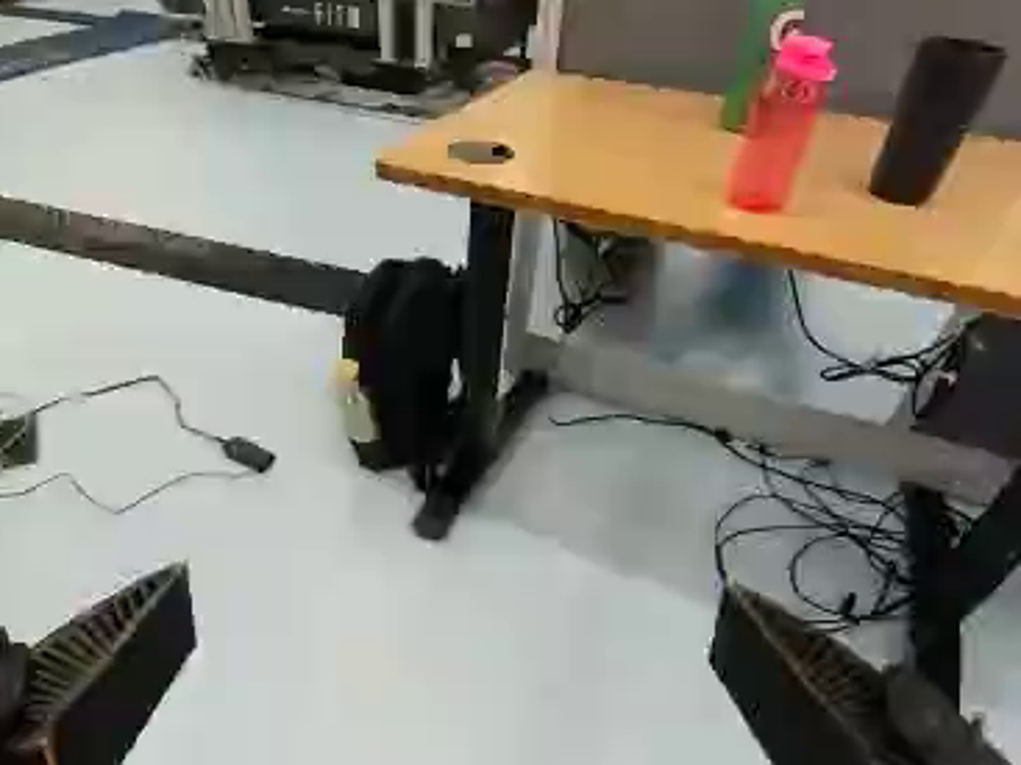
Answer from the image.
Find the black cup in the image. Is the pink bottle to the right or left of it?

Left.

is the black cup narrow enough for a gripper opening of 34 mm?

No.

